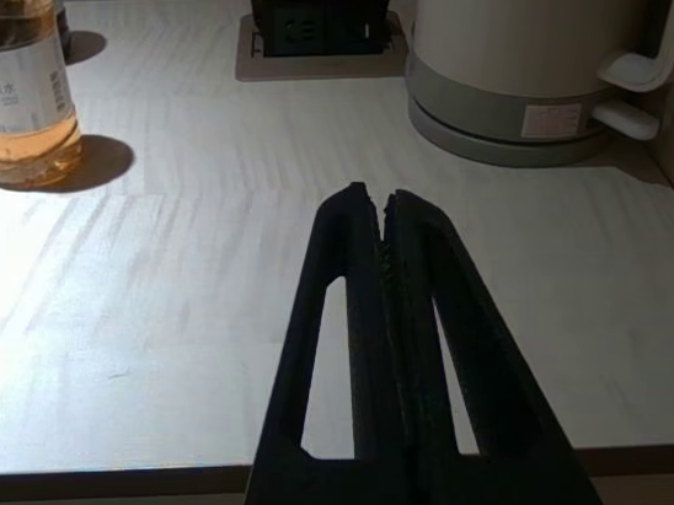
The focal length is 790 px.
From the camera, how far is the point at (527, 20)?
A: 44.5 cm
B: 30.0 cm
A
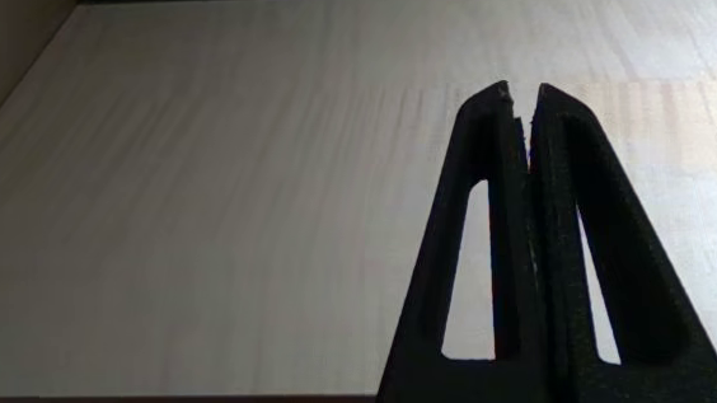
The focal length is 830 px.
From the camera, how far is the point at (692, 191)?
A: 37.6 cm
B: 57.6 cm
A
